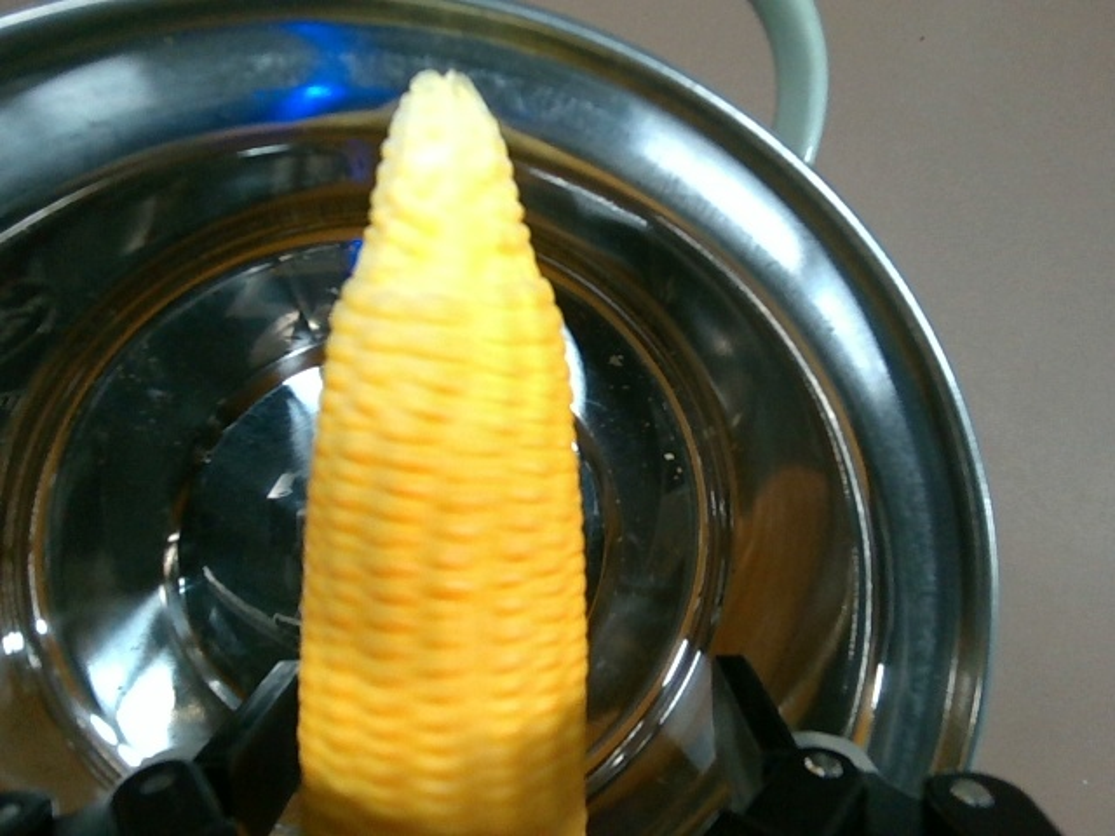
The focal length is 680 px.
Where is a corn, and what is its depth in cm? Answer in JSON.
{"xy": [443, 674], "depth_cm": 11.2}
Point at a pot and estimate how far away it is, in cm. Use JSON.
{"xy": [788, 509], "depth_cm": 17.1}
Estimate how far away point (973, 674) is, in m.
0.14
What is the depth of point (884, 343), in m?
0.13
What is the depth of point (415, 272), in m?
0.10
